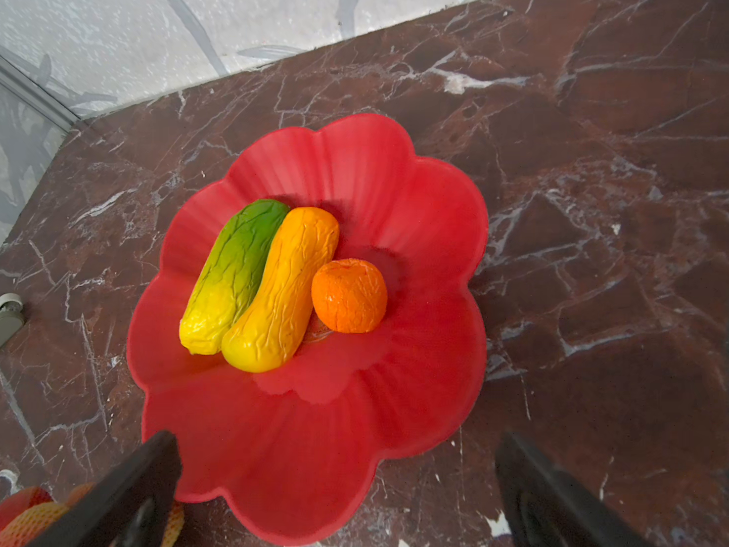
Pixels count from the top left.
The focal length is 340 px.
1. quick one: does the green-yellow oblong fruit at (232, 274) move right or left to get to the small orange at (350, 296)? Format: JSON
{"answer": "right"}
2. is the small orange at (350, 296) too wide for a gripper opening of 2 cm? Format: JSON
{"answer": true}
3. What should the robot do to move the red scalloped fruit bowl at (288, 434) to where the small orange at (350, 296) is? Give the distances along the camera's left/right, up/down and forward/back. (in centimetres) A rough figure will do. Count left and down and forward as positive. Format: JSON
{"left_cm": -4, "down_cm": -8, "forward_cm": -1}
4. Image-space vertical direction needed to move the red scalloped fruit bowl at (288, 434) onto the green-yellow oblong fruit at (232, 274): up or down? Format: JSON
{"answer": "up"}
